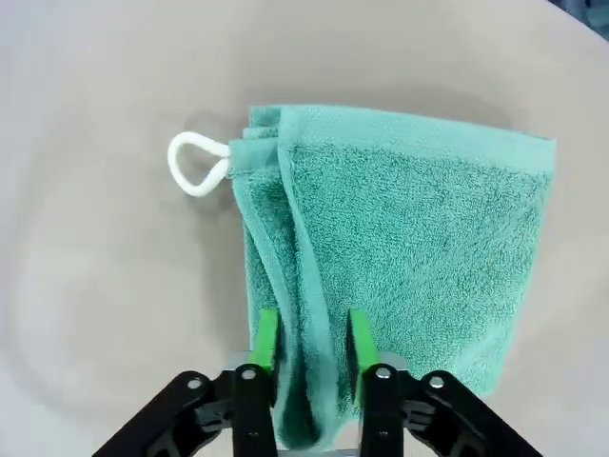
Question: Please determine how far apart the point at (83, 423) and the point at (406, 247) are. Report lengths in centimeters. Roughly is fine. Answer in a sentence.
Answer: Going straight from the point at (83, 423) to the point at (406, 247) covers 27 centimeters.

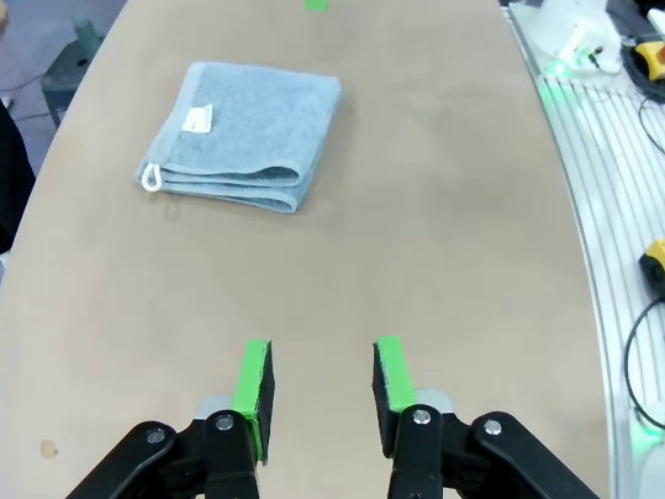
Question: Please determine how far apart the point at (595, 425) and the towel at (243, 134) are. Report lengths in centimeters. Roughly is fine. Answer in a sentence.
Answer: Going straight from the point at (595, 425) to the towel at (243, 134) covers 45 centimeters.

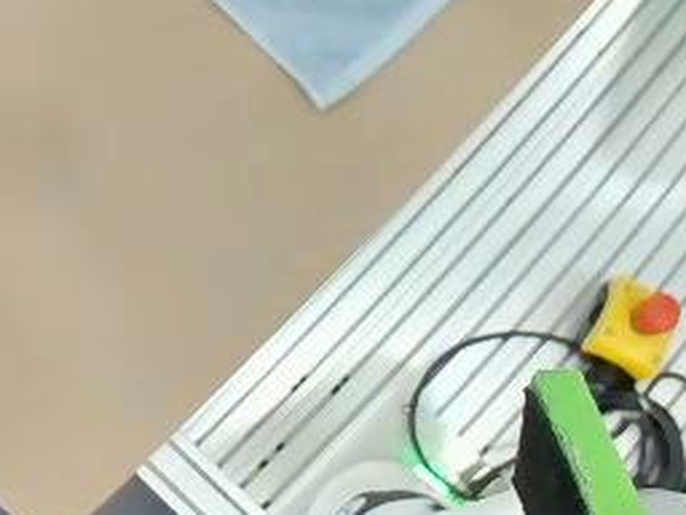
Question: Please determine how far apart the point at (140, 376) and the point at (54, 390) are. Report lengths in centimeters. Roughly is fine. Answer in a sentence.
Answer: Going straight from the point at (140, 376) to the point at (54, 390) covers 7 centimeters.

